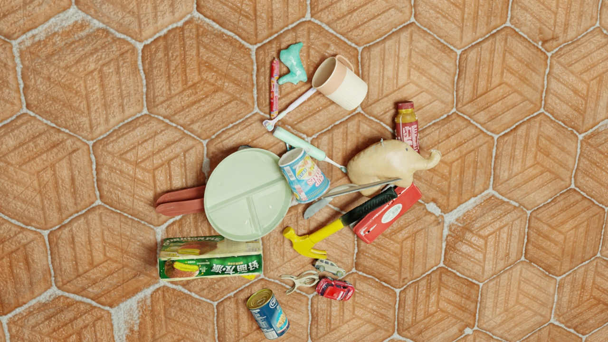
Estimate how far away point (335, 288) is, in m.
1.14
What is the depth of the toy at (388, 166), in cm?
106.0
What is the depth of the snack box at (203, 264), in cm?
105.7
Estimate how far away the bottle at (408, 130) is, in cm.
109.4
